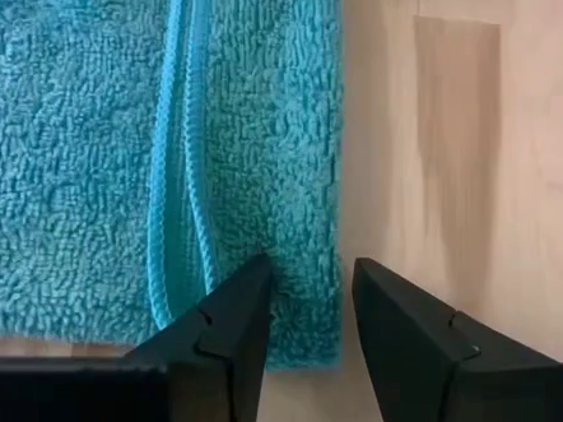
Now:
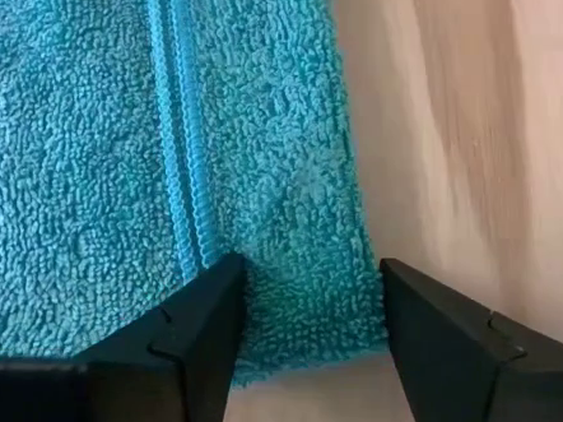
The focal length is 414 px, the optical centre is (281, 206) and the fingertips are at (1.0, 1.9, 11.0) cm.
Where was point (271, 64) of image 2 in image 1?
[280, 86]
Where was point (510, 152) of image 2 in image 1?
[481, 197]
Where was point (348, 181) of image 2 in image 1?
[328, 202]
